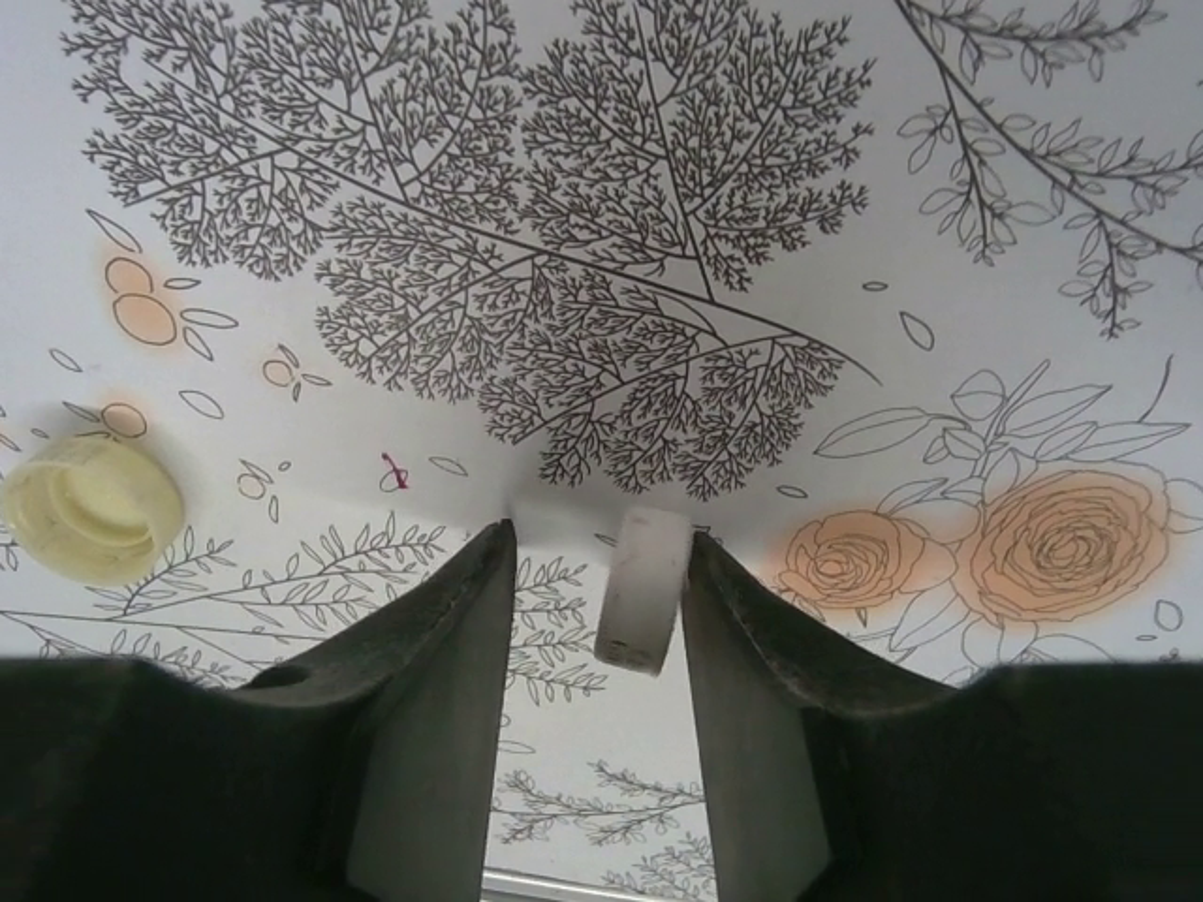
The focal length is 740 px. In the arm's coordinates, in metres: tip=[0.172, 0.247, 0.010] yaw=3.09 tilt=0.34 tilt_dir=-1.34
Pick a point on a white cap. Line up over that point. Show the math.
White cap: at (640, 589)
Spot straight below the gripper: (597, 536)
Error right in the picture ≈ 0.009 m
Error up in the picture ≈ 0.002 m
Picture right, in the arm's axes = (cos(yaw), sin(yaw)) = (cos(3.09), sin(3.09)) = (-0.999, 0.052)
Picture up, in the arm's axes = (-sin(yaw), cos(yaw)) = (-0.052, -0.999)
Move = error right × picture right + error up × picture up = 0.009 × (-0.999, 0.052) + 0.002 × (-0.052, -0.999) = (-0.009, -0.002) m
Target = tip + move = (0.172, 0.247) + (-0.009, -0.002) = (0.163, 0.245) m
Length of the move = √((-0.009)² + (-0.002)²) = 0.009 m
Lined up before the move (within 0.02 m)? 0.009 < 0.02, so yes
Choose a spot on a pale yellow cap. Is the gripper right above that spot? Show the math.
Pale yellow cap: at (93, 510)
Spot straight below the gripper: (597, 536)
Error right in the picture ≈ -0.107 m
Error up in the picture ≈ 0.001 m
Picture right, in the arm's axes = (cos(yaw), sin(yaw)) = (cos(3.09), sin(3.09)) = (-0.999, 0.052)
Picture up, in the arm's axes = (-sin(yaw), cos(yaw)) = (-0.052, -0.999)
Move = error right × picture right + error up × picture up = -0.107 × (-0.999, 0.052) + 0.001 × (-0.052, -0.999) = (0.107, -0.007) m
Target = tip + move = (0.172, 0.247) + (0.107, -0.007) = (0.279, 0.240) m
Length of the move = √(0.107² + (-0.007)²) = 0.107 m
Lined up (within 0.02 m)? 0.107 ≥ 0.02, so no
